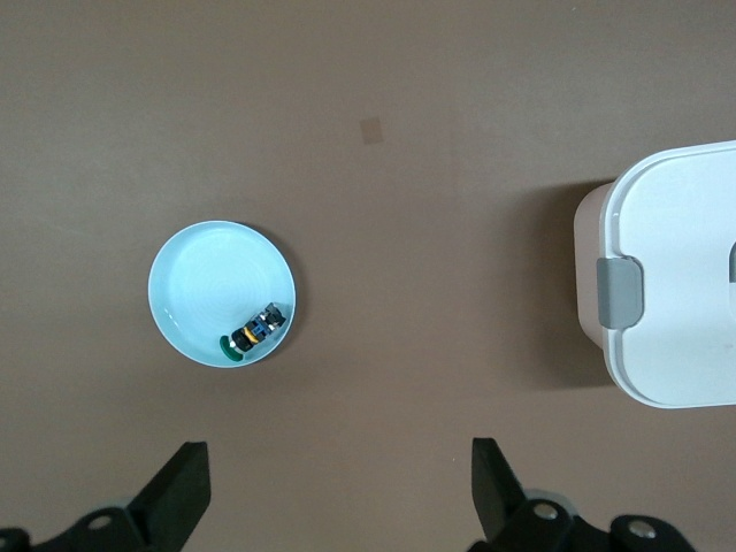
For a straight-on approach to the light blue plate seen at 219,273, shift the end effector eighteen centimetres to the left and four centimetres up.
The remaining forward travel before the fingers are even with the light blue plate seen at 219,273 is forty centimetres.
